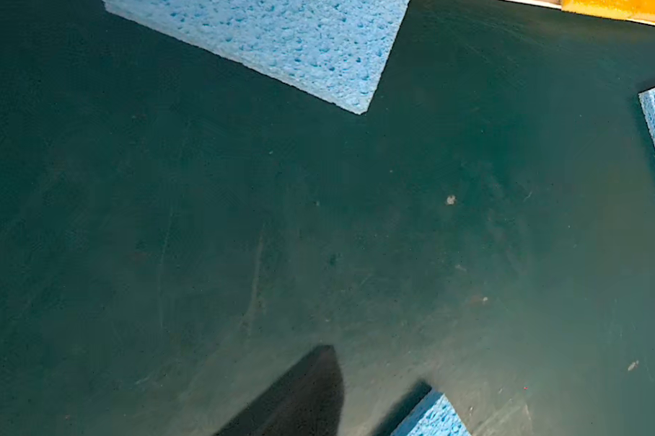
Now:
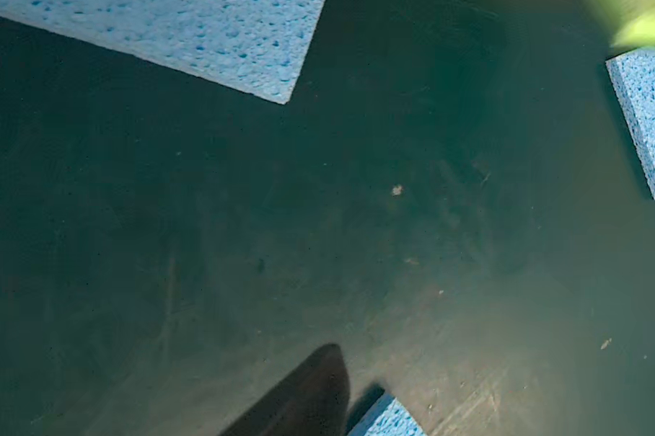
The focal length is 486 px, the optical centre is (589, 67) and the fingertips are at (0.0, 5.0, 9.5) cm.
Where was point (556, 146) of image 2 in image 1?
[592, 170]
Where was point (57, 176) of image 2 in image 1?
[174, 165]
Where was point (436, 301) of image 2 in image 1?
[480, 307]
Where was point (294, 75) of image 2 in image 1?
[372, 88]
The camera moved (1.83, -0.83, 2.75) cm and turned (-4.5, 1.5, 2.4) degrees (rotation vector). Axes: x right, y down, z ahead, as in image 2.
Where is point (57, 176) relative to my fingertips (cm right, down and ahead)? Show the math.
Same point in image 1: (174, 165)
Lens distortion: small
With the camera's turn undone = (174, 165) rotated by (4.5, -1.5, -2.4) degrees = (161, 145)
Parallax in x = 161 - 57 = 104 px
Pixels from centre = 161 - 589 = -428 px
Depth = (focal length · move right - pixels from centre · move ahead) / parallax = (486 · 1.83 - (-428) · 2.75) / 104 = (889.38 - (-1177)) / 104 = 2066.38 / 104 = 19.9 cm
Right of the camera ≈ -21.9 cm
Down from the camera ≈ 4.1 cm
From the fingertips = (right, down, depth) - fingertips = (-21.9, 4.1, 19.9) - (0.0, 5.0, 9.5) = (-21.9, -0.9, 10.4) cm
Between the fingers? no
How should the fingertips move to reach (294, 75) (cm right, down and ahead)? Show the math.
Same point in image 1: (372, 88)
Lens distortion: small
With the camera's turn undone = (372, 88) rotated by (4.5, -1.5, -2.4) degrees = (357, 59)
Parallax in x = 357 - 294 = 63 px
Pixels from centre = 357 - 589 = -232 px
Depth = (focal length · move right - pixels from centre · move ahead) / parallax = (486 · 1.83 - (-232) · 2.75) / 63 = (889.38 - (-638)) / 63 = 1527.38 / 63 = 24.2 cm
Right of the camera = (x - centre x) · depth / focal length = (294 - 589) · 24.2 / 486 = -14.7 cm
Down from the camera = (y - centre y) · depth / focal length = (75 - 67) · 24.2 / 486 = 0.4 cm
From the fingertips = (right, down, depth) - fingertips = (-14.7, 0.4, 24.2) - (0.0, 5.0, 9.5) = (-14.7, -4.6, 14.7) cm
Between the fingers? no
